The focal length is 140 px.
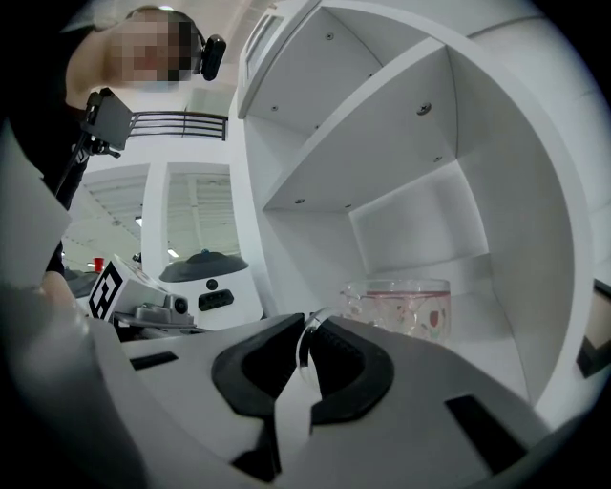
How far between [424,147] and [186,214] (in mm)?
3622

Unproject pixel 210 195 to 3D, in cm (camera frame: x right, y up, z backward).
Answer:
(-173.7, 87.6, -224.8)

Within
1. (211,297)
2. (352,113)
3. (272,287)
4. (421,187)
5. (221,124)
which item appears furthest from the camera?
(221,124)

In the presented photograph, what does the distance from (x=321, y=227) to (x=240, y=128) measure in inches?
65.46

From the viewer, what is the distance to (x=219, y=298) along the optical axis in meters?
0.599

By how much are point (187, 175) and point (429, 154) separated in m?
2.459

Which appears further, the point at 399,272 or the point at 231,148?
the point at 231,148

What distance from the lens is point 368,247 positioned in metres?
0.347

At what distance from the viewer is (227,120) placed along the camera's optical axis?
192.6cm

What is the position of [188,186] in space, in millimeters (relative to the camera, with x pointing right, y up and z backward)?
(-1864, 901, -1810)

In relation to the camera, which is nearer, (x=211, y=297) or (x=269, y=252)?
(x=269, y=252)

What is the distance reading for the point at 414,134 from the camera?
0.105m

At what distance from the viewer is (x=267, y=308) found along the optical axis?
0.882m

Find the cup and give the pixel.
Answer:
(401, 307)

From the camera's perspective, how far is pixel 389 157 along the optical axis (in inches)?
5.68

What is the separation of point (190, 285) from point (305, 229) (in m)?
0.640

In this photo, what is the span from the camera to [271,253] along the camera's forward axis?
0.684 ft

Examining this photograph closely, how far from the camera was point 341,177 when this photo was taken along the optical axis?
0.570ft
